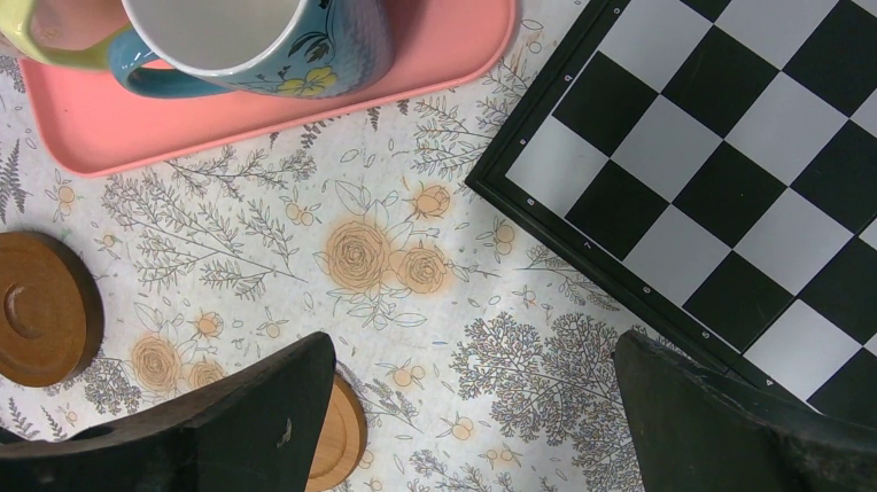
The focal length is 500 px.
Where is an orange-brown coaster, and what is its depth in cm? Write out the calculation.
Pixel: (44, 310)
Edge pixels: (44, 235), (44, 385)
Apparent size = 385 - 235 = 150 px
Real size ≈ 10.7 cm
Depth = focal length × real size / apparent size = 500 × 10.7 / 150 = 35.7 cm
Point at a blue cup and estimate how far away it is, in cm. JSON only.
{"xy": [287, 48], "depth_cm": 17.4}
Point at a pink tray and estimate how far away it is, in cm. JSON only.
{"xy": [111, 131], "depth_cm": 31.3}
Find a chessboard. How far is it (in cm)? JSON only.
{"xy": [720, 155], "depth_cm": 22.4}
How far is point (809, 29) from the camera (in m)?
0.209
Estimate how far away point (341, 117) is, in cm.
28.2
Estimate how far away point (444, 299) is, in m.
0.286
